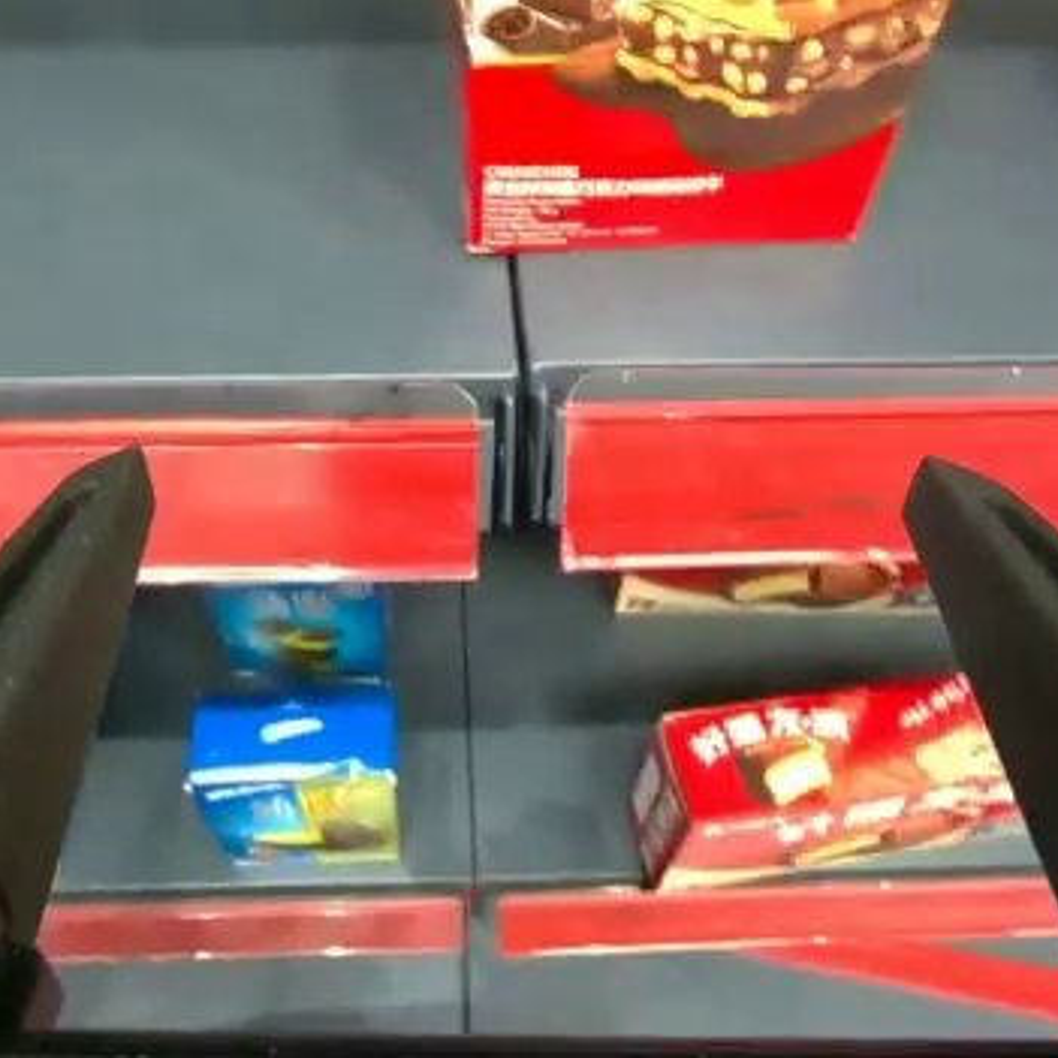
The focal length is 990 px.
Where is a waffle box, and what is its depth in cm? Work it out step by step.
Pixel: (688, 97)
Edge pixels: (468, 113), (902, 113)
Apparent size = 902 - 468 = 434 px
Actual size ≈ 9.4 cm
Depth = focal length × actual size / apparent size = 990 × 9.4 / 434 = 21.4 cm
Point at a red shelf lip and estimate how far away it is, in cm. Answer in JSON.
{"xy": [743, 480], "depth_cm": 21.9}
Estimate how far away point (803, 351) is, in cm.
21.8
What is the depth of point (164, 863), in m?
0.562
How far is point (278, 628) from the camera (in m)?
0.565
